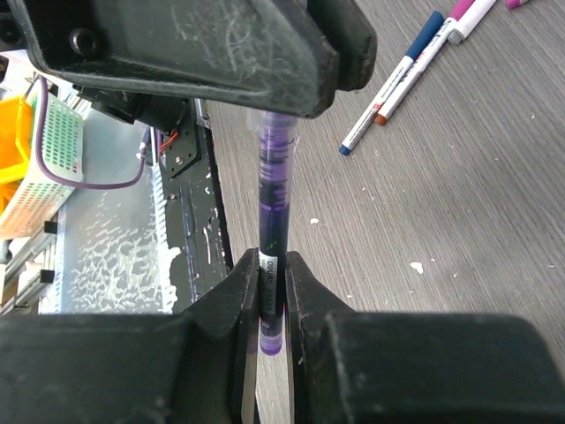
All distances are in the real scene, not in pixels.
pixel [403, 31]–pixel [54, 249] distance:
797 millimeters.
farther from lens, pixel [385, 306] or pixel [99, 176]:
Pixel [99, 176].
pixel [54, 249] depth:
765 millimeters.
pixel [307, 208] range from camera:
346 millimeters.
pixel [403, 31] vs pixel [413, 232] farther:
Pixel [403, 31].
pixel [417, 137] camera distance:
288 millimeters.
